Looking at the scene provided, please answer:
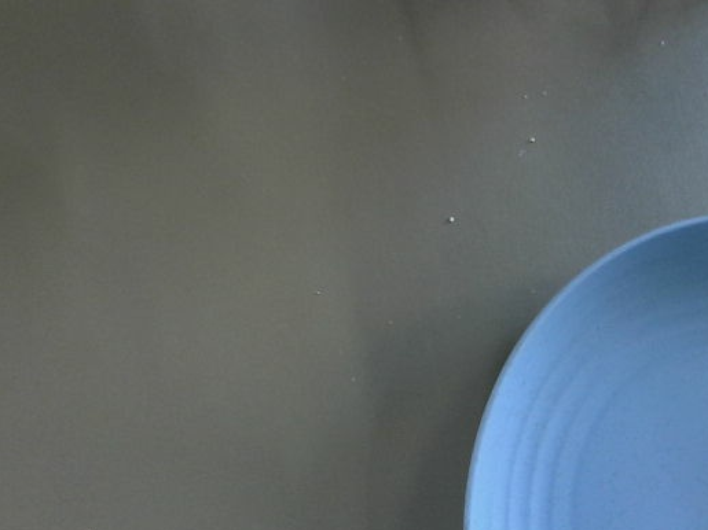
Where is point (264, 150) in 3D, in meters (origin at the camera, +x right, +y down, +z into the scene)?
(-0.035, -0.045, 0.252)

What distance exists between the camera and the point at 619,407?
0.236 metres

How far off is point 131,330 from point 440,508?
12.9cm

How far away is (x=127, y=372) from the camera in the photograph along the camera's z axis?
9.09 inches

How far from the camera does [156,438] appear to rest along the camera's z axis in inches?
8.93

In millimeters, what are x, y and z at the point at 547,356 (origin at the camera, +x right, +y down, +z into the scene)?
(69, 33, 226)

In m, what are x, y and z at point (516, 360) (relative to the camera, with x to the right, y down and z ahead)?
(0.055, 0.033, 0.217)

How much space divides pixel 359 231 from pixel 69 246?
10.7 cm

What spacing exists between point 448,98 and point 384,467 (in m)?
0.148

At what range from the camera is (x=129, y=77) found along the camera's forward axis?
0.834 ft

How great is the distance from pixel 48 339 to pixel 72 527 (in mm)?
65

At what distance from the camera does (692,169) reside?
10.35 inches

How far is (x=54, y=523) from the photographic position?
0.718 ft

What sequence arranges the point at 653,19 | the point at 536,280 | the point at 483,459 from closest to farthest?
1. the point at 483,459
2. the point at 536,280
3. the point at 653,19

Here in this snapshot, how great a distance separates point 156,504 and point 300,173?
131 millimetres

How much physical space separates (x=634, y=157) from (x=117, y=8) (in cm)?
21.9

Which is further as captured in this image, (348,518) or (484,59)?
(484,59)

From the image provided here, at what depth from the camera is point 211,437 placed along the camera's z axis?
228 mm

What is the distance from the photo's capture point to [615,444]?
0.233 metres

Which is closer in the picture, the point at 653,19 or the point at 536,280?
the point at 536,280

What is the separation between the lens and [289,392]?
23.3cm

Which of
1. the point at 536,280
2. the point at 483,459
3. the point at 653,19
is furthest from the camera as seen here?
the point at 653,19

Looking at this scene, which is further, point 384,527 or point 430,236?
point 430,236
